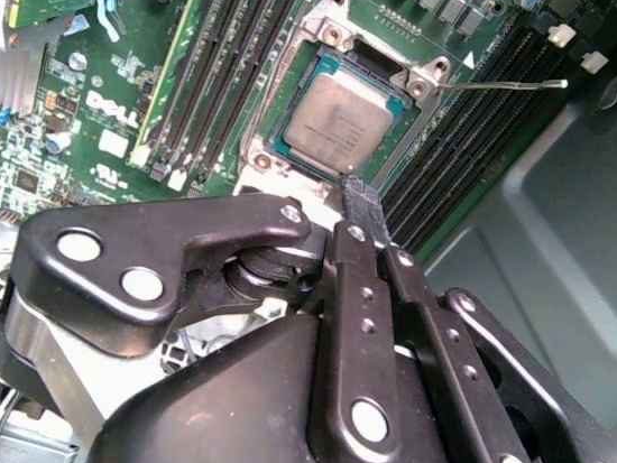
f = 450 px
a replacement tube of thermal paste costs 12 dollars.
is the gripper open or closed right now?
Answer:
the gripper looks closed or nearly closed, with its fingertips close together.
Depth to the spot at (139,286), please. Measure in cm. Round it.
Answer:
7
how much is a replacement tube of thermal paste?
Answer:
12 dollars
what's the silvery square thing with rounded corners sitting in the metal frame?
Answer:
it's a computer processor sitting in its socket.
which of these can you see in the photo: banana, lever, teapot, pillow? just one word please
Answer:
lever
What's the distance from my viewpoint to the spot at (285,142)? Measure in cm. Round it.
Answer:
22
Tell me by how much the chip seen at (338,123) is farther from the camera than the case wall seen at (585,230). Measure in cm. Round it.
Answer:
3
